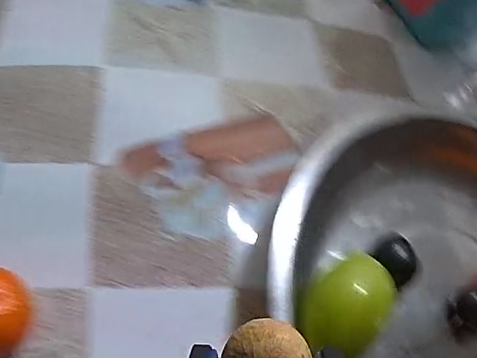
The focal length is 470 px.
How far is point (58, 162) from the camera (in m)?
0.211
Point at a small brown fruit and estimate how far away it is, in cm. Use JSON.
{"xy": [267, 357], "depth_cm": 11.3}
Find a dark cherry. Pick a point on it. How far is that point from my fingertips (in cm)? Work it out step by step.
Where the fingertips would meet: pixel (259, 357), depth ≈ 13.1 cm
Dark cherry: pixel (394, 254), depth ≈ 22.2 cm
Ahead = object depth - fingertip depth = 22.2 - 13.1 = 9.1 cm
Right of the fingertips ≈ 6.6 cm
Down from the fingertips ≈ -2.6 cm
Total distance = √(ahead² + right² + down²) = √(9.1² + 6.6² + (-2.6)²) = 11.5 cm
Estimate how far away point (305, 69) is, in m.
0.277
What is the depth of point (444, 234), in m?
0.263
